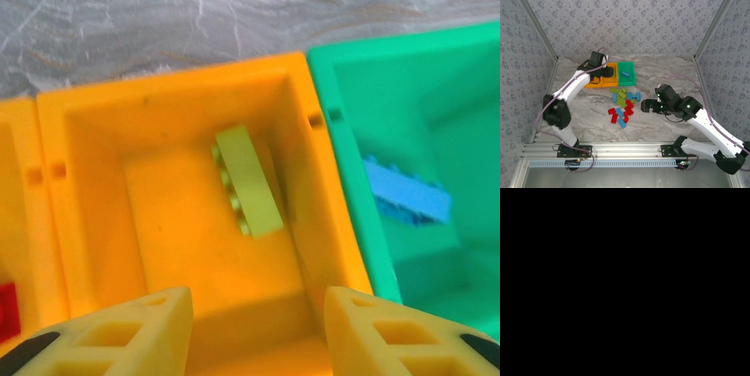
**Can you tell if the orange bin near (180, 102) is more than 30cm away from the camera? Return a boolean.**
False

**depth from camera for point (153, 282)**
19.2cm.

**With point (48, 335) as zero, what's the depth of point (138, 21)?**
15.6cm.

